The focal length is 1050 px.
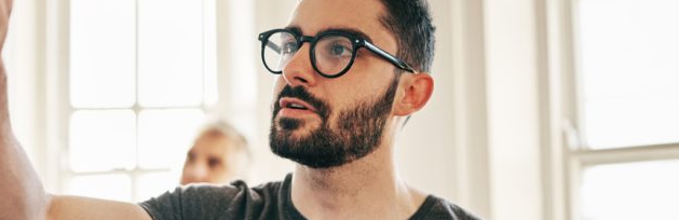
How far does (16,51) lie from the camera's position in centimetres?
266

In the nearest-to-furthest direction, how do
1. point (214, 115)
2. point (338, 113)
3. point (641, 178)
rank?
1. point (338, 113)
2. point (641, 178)
3. point (214, 115)

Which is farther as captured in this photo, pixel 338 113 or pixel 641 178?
pixel 641 178

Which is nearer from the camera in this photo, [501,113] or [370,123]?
[370,123]

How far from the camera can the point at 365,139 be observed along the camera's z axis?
4.70 feet

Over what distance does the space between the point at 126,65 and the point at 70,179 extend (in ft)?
1.20

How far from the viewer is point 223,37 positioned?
3.01 meters

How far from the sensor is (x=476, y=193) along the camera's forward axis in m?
2.52

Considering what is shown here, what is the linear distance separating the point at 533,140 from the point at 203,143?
818 millimetres

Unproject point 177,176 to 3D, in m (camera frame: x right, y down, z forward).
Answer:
(-0.46, 0.19, 2.96)

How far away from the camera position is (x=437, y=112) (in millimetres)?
2577

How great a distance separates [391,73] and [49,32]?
1625 millimetres

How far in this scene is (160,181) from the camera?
2975 mm

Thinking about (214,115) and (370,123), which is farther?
(214,115)

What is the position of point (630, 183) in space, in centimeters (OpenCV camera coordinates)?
(68, 17, 251)

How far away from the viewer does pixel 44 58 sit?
2.85 meters

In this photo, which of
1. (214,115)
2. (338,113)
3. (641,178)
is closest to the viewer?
(338,113)

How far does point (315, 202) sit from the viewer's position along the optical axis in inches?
54.3

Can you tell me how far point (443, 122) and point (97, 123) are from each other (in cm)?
103

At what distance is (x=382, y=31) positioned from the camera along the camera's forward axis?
1510mm

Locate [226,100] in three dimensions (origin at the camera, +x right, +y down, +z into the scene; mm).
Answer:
(-325, -26, 2999)

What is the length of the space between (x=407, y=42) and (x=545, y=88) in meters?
1.09

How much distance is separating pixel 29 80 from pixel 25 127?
0.15 meters
